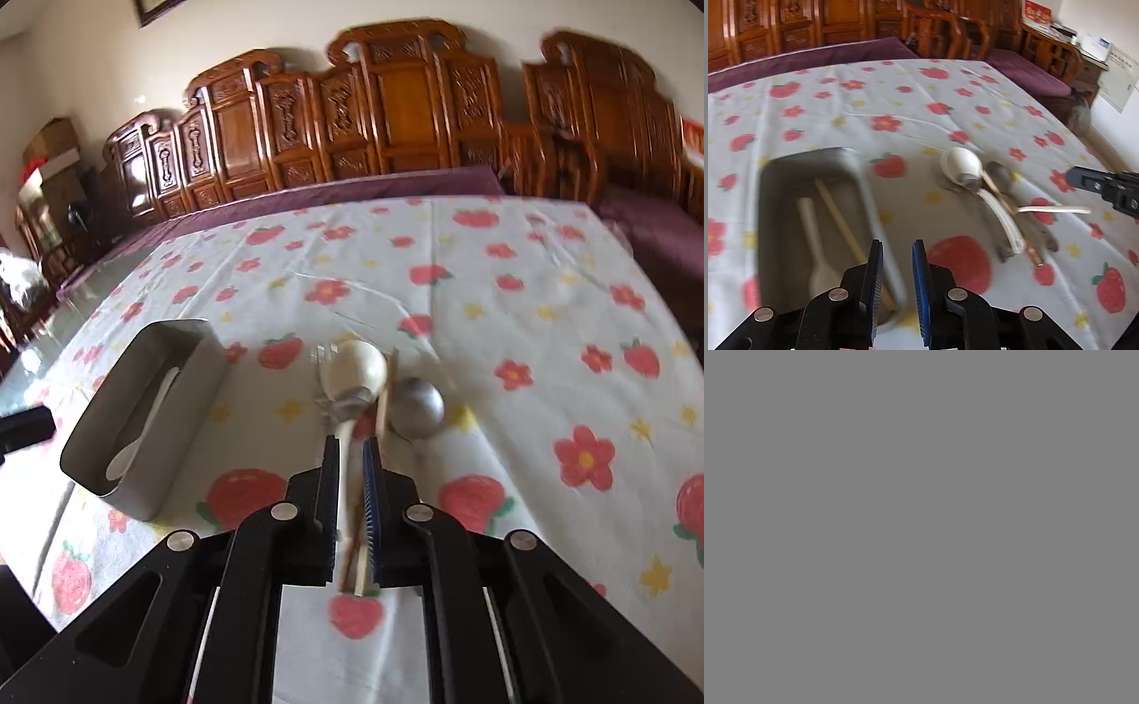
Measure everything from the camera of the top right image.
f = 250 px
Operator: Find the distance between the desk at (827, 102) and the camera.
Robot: 44.9cm
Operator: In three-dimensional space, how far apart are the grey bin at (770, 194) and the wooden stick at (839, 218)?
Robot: 9.2cm
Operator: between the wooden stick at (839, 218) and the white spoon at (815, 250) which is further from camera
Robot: The wooden stick
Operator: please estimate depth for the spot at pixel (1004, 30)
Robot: 135.8cm
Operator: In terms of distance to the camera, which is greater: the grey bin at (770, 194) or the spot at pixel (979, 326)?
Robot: The grey bin at (770, 194)
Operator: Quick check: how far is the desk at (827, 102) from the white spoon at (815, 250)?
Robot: 32.2cm
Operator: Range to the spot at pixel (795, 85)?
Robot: 49.0cm
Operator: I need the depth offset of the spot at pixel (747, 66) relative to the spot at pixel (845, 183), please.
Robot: 52.0cm
